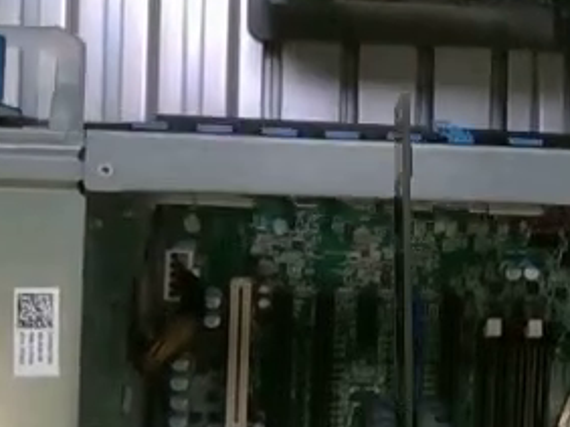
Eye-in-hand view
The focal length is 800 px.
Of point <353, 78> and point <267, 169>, point <353, 78> is lower.
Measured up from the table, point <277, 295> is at 0.8 inches.
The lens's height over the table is 16.0 inches.
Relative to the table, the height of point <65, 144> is 6.6 inches.
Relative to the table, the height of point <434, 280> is 0.8 inches.
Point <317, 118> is 0.0 inches above the table.
